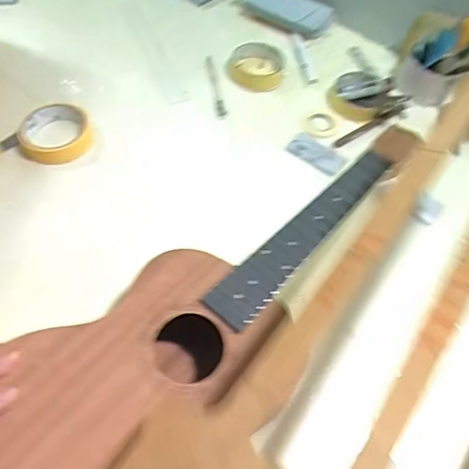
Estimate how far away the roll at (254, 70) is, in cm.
69.8
